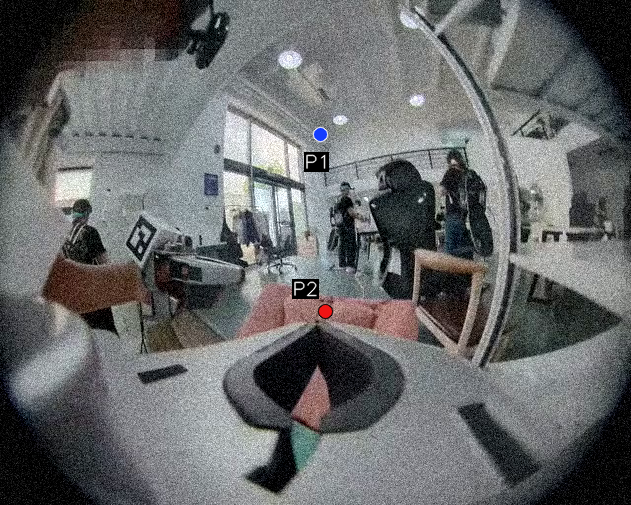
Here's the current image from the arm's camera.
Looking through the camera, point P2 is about 51 cm away.
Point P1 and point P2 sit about 723 cm from each other.
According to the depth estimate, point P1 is 553 cm from the camera.
